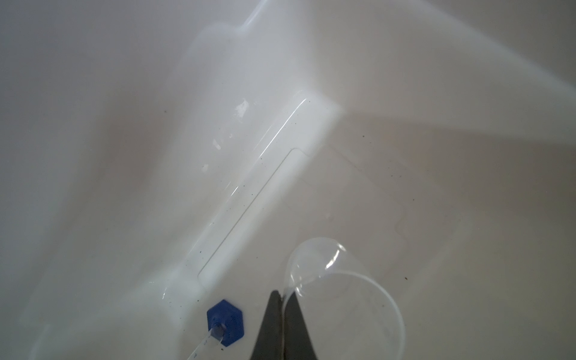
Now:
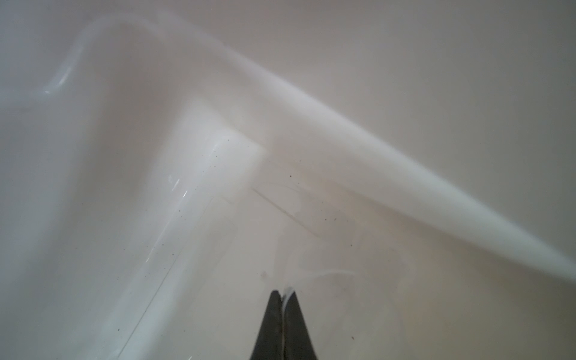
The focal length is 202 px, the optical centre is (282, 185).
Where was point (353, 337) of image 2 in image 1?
[406, 279]
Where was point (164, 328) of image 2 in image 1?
[238, 255]
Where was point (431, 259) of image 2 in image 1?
[487, 219]
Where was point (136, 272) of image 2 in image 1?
[220, 206]
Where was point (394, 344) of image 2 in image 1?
[443, 289]
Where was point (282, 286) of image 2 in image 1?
[346, 229]
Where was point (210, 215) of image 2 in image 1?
[288, 164]
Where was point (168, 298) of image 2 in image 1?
[244, 230]
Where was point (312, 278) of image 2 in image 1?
[374, 225]
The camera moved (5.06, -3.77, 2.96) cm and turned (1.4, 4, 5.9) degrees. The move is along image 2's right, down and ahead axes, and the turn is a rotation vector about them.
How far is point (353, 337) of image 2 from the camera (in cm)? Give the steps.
In image 1: (406, 279)
Lens distortion: small, but non-square pixels can throw off triangulation
Estimated depth ≈ 15.3 cm
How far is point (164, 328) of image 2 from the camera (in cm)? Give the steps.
In image 1: (238, 255)
Lens distortion: small, but non-square pixels can throw off triangulation
Estimated depth ≈ 17.5 cm
